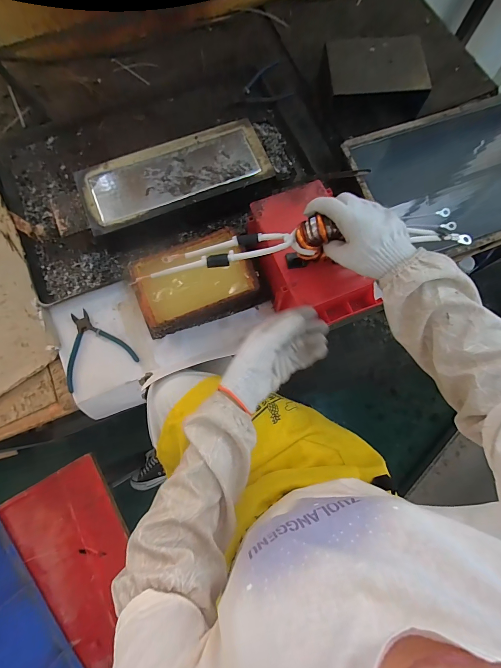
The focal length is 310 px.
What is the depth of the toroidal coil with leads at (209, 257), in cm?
44.7
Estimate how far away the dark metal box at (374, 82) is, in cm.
68.0
